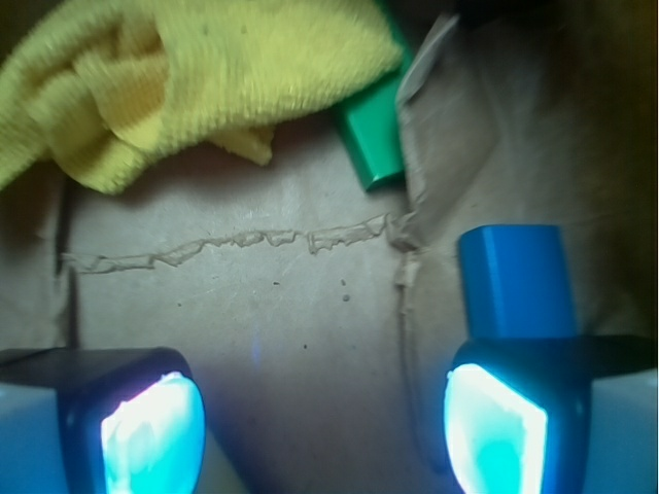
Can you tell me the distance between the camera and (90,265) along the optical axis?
0.342 ft

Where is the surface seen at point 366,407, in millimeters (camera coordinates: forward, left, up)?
(107, -17, -50)

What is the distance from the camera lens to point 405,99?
0.090 metres

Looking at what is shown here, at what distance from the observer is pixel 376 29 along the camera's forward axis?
0.101 meters

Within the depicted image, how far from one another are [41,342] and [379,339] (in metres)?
0.106

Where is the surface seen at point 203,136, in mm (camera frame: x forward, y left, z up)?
(87, 28, 30)

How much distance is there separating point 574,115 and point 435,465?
0.128 metres

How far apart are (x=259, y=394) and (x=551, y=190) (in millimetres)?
123

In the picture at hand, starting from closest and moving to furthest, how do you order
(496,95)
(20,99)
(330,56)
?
(20,99), (330,56), (496,95)

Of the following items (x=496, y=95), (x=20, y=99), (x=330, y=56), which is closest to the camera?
(x=20, y=99)

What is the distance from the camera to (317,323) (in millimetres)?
110

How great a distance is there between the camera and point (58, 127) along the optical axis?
79 millimetres

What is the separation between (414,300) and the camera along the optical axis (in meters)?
0.113

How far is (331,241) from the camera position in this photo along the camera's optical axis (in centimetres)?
11.4

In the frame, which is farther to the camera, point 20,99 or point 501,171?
point 501,171

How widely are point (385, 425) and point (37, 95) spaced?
133 mm

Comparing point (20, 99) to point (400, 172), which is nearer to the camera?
point (20, 99)

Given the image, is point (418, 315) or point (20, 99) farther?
point (418, 315)

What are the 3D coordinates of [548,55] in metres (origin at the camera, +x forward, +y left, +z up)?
(0.109, -0.082, 0.069)

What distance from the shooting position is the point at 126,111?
0.088 metres

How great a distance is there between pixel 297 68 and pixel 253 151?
2.8 centimetres

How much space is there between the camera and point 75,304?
10.2 cm

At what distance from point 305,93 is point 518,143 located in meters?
0.083
